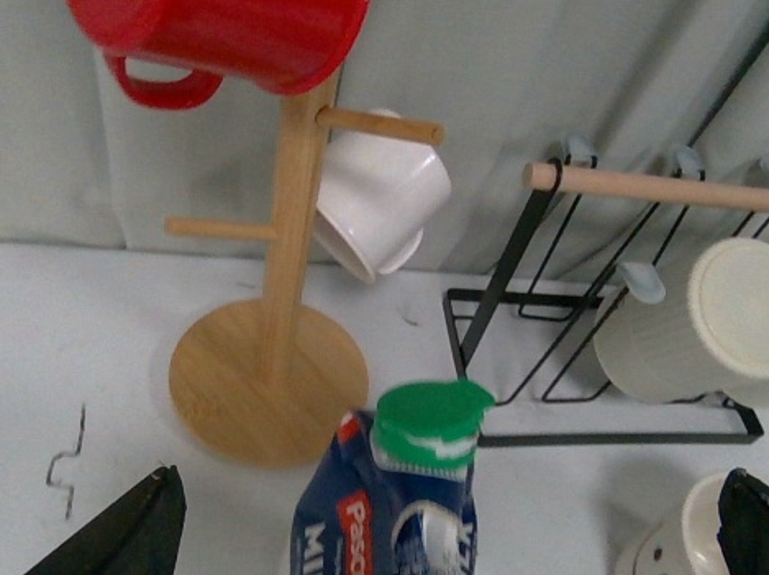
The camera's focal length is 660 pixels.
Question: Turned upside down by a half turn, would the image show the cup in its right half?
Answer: yes

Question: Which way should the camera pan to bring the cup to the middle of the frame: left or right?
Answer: left

